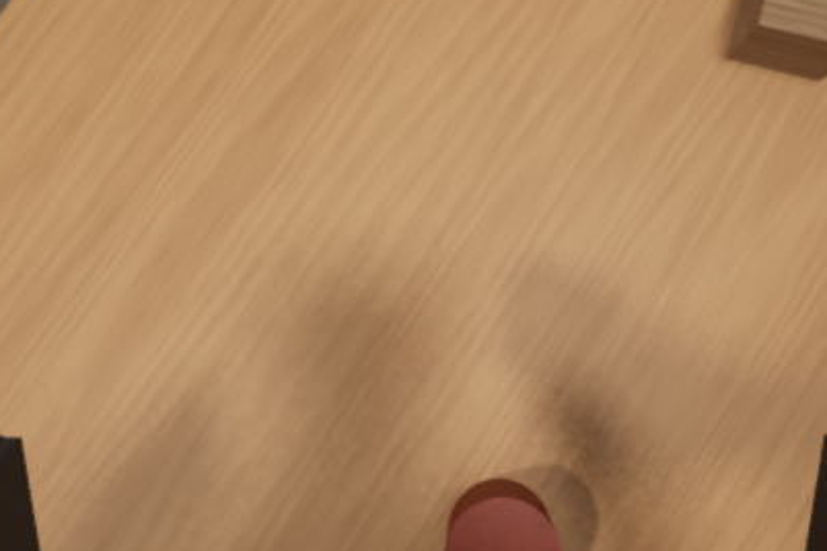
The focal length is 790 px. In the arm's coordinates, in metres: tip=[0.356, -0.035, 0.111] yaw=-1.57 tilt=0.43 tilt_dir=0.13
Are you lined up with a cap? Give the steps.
Cap: pixel (500, 535)
Going straight down, the gripper lands at: (453, 404)
Gap right in the image ≈ 0.012 m
Gap up in the image ≈ -0.028 m
Image right, in the arm's axes = (cos(yaw), sin(yaw)) = (cos(-1.57), sin(-1.57)) = (0.001, -1.000)
Image up, in the arm's axes = (-sin(yaw), cos(yaw)) = (1.000, 0.001)
Move = gap right × image right + gap up × image up = 0.012 × (0.001, -1.000) + (-0.028) × (1.000, 0.001) = (-0.028, -0.012) m
Target = tip + move = (0.356, -0.035) + (-0.028, -0.012) = (0.328, -0.047) m
Distance to move = √((-0.028)² + (-0.012)²) = 0.030 m
Lined up (within 0.02 m)? 0.030 ≥ 0.02, so no
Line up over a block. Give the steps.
Block: pixel (805, 5)
Going straight down, the gripper lands at: (453, 404)
Gap right in the image ≈ 0.089 m
Gap up in the image ≈ 0.100 m
Image right, in the arm's axes = (cos(yaw), sin(yaw)) = (cos(-1.57), sin(-1.57)) = (0.001, -1.000)
Image up, in the arm's axes = (-sin(yaw), cos(yaw)) = (1.000, 0.001)
Move = gap right × image right + gap up × image up = 0.089 × (0.001, -1.000) + 0.100 × (1.000, 0.001) = (0.100, -0.089) m
Target = tip + move = (0.356, -0.035) + (0.100, -0.089) = (0.456, -0.124) m
Distance to move = √(0.100² + (-0.089)²) = 0.134 m
Lined up before the move (within 0.02 m)? 0.134 ≥ 0.02, so no
